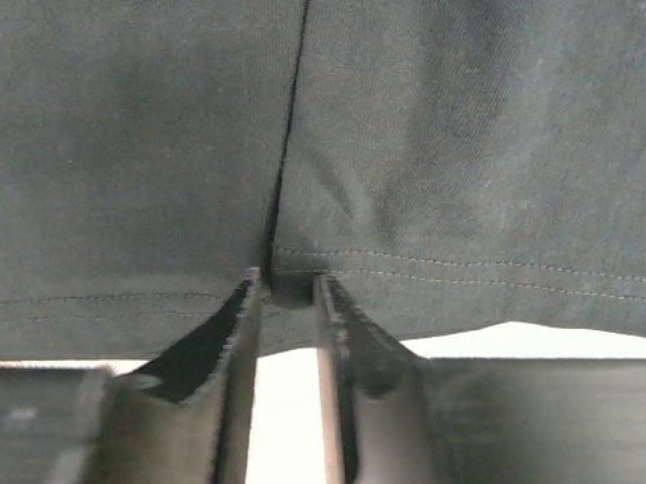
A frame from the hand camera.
If I'm looking through this camera, how far away is the stitched hem located at (475, 272)? The camera is 16.4 cm from the stitched hem located at (475, 272).
